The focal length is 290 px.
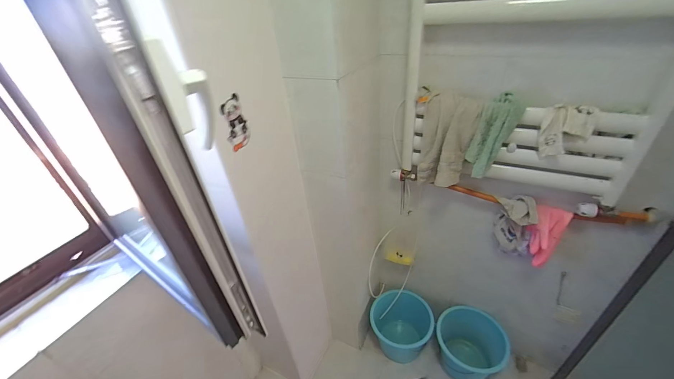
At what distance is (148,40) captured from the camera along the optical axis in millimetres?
302

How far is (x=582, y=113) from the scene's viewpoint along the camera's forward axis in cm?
78.9

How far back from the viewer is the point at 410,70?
88.5cm

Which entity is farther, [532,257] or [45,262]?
[532,257]

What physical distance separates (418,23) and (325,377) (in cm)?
156.5

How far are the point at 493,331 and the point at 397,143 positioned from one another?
100.2 centimetres

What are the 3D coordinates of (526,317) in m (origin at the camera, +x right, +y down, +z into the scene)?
(0.843, 0.568, 1.275)

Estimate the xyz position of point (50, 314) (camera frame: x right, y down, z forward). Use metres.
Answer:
(-0.758, 0.331, 0.758)

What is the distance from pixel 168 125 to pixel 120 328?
73.6 centimetres

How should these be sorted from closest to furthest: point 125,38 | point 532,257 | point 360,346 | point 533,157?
point 125,38 < point 533,157 < point 532,257 < point 360,346

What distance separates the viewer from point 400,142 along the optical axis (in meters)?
1.064

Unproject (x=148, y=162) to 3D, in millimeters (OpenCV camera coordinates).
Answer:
(-234, -34, 357)

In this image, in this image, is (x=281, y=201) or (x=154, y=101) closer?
(x=154, y=101)

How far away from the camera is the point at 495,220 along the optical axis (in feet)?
3.605

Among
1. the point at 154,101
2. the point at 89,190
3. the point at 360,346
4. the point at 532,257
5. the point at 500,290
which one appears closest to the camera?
the point at 154,101

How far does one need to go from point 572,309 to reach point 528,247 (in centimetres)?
47.6

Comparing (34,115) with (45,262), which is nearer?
(34,115)

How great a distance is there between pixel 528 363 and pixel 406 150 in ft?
4.078

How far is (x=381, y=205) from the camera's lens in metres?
1.288

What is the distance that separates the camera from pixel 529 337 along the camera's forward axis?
1.332m

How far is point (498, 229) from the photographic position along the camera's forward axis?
110.3 cm

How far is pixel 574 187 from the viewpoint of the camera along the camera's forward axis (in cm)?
98.8

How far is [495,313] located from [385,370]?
0.602m
